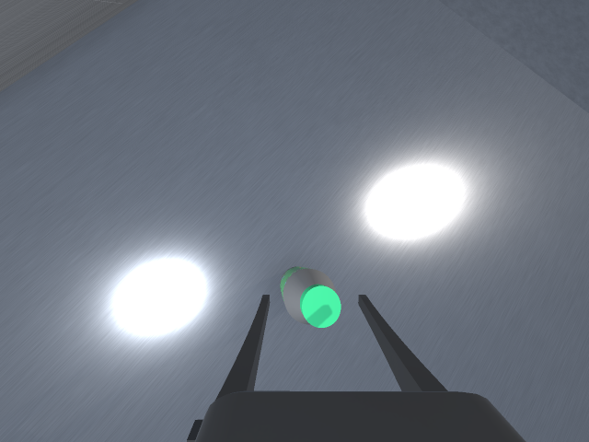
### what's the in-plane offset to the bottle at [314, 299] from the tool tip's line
right: 1 mm / down: 8 mm

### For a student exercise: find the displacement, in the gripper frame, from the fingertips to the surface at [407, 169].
right: 186 mm / up: 102 mm / forward: 250 mm

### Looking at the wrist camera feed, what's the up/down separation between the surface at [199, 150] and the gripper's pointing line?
up: 131 mm

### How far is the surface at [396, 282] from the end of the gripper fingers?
243 mm

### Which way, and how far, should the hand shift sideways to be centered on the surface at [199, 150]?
left: 167 mm

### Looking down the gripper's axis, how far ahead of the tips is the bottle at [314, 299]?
12 mm

